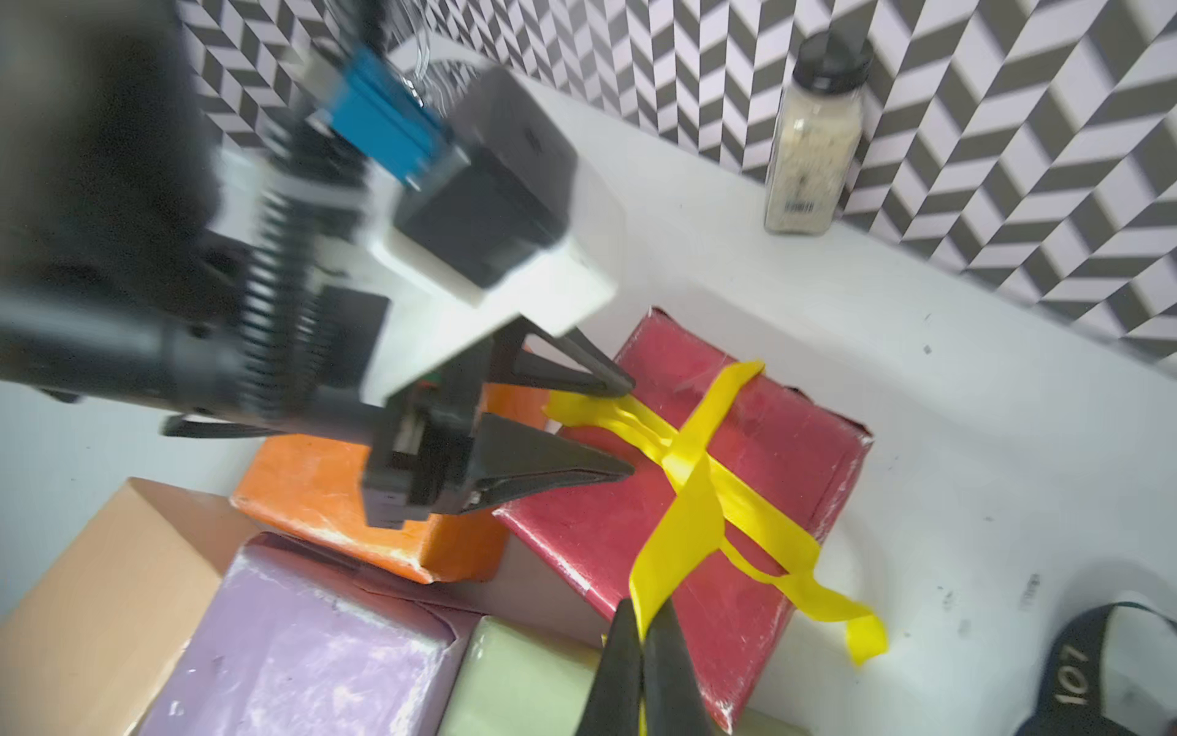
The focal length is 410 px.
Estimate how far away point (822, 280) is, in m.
0.332
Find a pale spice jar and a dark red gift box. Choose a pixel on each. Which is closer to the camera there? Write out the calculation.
Pale spice jar: pixel (819, 121), depth ≈ 28.5 cm
Dark red gift box: pixel (794, 451), depth ≈ 20.0 cm
Compare the depths: 20.0 < 28.5
Closer: dark red gift box
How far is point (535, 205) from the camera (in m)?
0.088
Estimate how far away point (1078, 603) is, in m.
0.224
